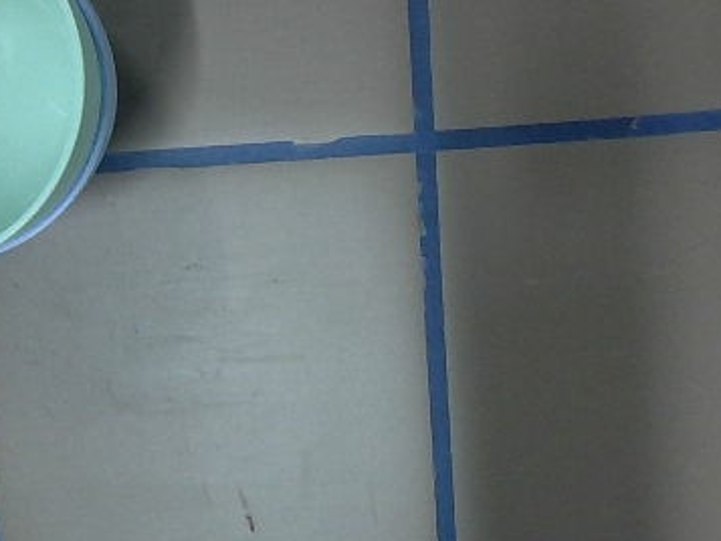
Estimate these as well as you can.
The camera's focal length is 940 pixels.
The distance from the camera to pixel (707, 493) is 0.478 m.
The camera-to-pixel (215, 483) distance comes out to 0.490 m.
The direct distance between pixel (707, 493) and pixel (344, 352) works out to 0.202 m.
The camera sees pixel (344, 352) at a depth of 0.473 m.
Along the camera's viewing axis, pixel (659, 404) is 0.470 m out.
